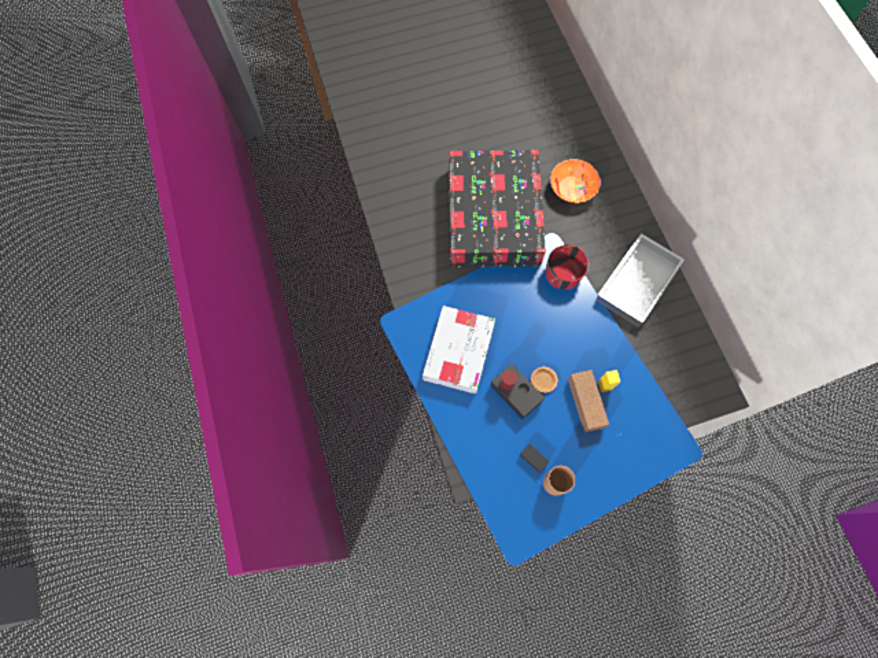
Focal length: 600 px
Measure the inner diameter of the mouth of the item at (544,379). 4 centimetres.
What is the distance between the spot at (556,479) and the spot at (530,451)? 7 centimetres.
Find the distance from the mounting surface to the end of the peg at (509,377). 4 centimetres.
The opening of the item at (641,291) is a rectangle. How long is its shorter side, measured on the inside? 9 centimetres.
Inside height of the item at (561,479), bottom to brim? 6 centimetres.
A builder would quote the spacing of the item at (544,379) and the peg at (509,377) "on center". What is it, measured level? 8 centimetres.
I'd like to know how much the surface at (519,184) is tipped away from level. 0°.
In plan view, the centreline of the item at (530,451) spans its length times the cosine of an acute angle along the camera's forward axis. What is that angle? 45°.
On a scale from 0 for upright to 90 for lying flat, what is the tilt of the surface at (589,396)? 90°.
